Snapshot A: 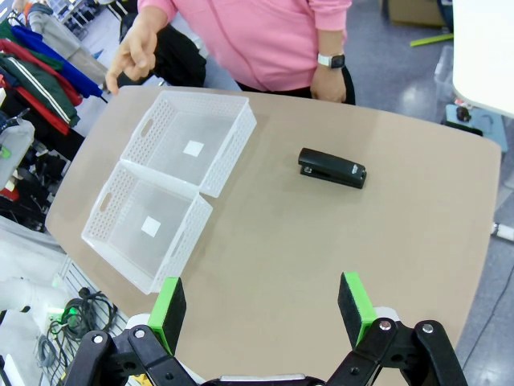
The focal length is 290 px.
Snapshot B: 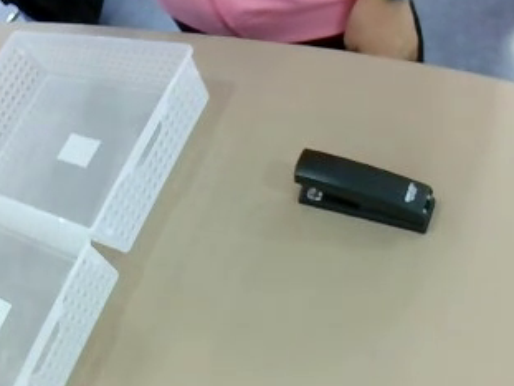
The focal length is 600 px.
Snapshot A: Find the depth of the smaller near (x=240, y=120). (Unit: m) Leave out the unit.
0.563
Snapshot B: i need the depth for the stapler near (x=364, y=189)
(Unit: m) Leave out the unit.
0.467
